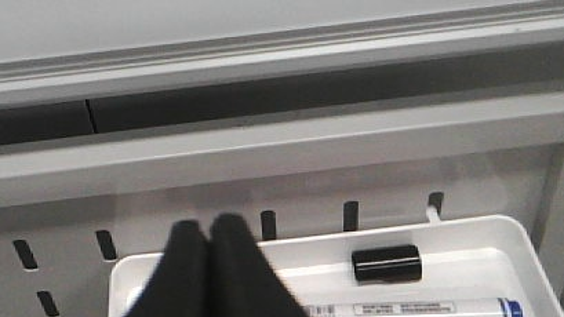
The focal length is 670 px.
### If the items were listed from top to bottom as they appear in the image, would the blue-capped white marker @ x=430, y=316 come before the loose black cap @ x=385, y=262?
no

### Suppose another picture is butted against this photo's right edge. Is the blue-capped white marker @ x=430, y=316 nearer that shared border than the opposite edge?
yes

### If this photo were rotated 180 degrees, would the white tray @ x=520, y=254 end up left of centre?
yes

